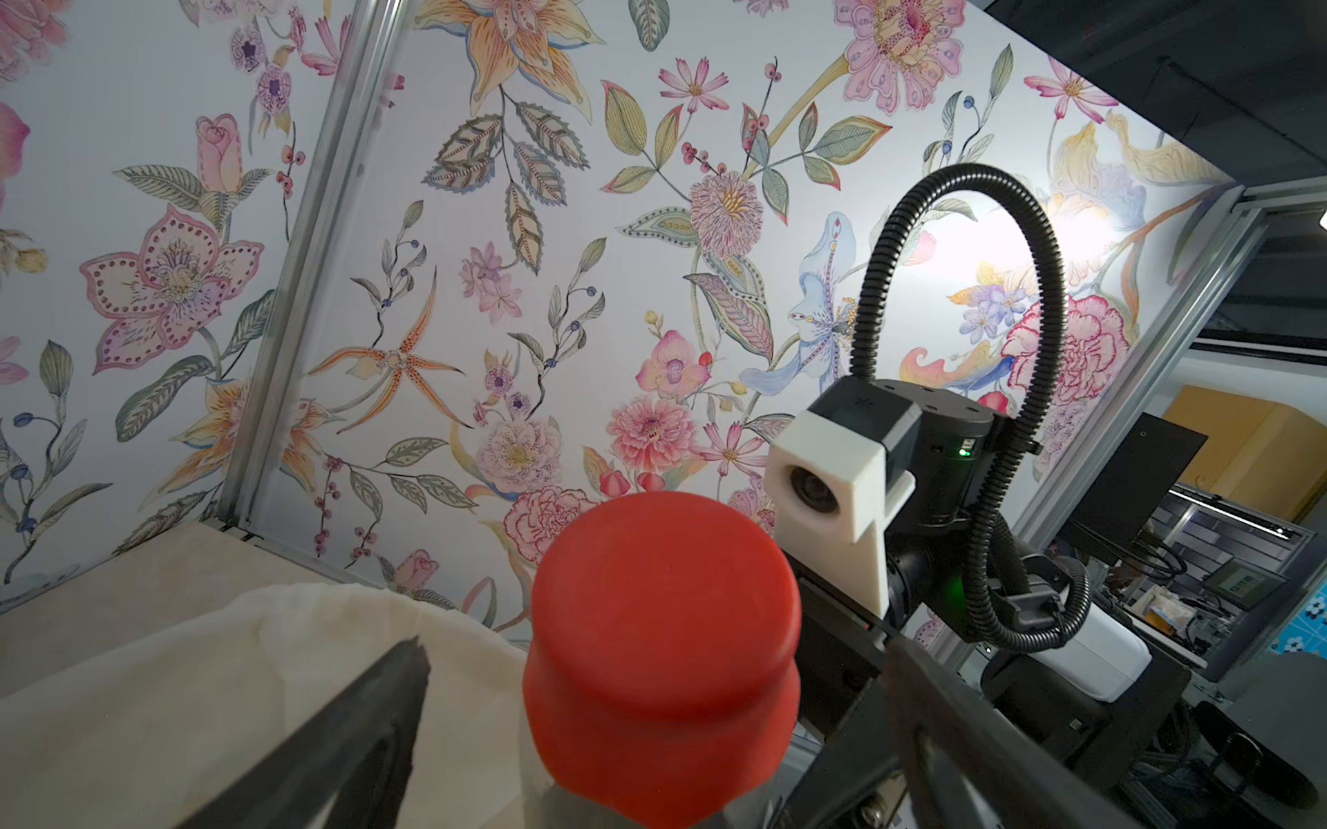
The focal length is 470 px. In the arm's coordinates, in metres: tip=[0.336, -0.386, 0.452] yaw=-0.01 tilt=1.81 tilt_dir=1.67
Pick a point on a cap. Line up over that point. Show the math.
Cap: pixel (665, 595)
Going straight down, the gripper lands at: (657, 667)
Gap right in the picture ≈ -0.002 m
Gap up in the picture ≈ 0.009 m
Picture right, in the arm's axes = (cos(yaw), sin(yaw)) = (cos(-0.01), sin(-0.01)) = (1.000, -0.010)
Picture up, in the arm's axes = (-sin(yaw), cos(yaw)) = (0.010, 1.000)
Move = gap right × picture right + gap up × picture up = -0.002 × (1.000, -0.010) + 0.009 × (0.010, 1.000) = (-0.002, 0.009) m
New position = tip + move = (0.336, -0.386) + (-0.002, 0.009) = (0.334, -0.377) m
Length of the move = √((-0.002)² + 0.009²) = 0.009 m
Lined up to begin with (within 0.02 m)? 0.009 < 0.02, so yes
